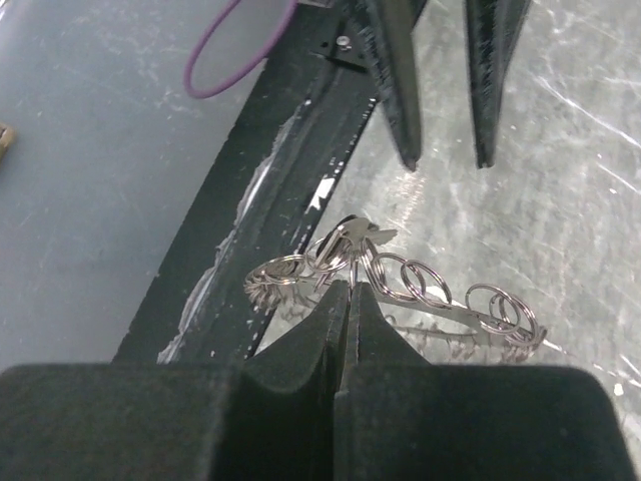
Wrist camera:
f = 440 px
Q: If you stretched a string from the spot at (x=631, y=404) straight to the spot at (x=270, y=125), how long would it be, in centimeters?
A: around 36.2 cm
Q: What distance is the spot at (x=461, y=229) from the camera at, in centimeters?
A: around 33.5 cm
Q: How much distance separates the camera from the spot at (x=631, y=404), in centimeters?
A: around 27.1 cm
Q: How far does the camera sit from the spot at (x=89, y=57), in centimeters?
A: around 51.0 cm
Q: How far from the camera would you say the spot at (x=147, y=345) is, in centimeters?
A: around 39.9 cm
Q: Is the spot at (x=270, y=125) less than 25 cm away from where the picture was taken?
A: nope
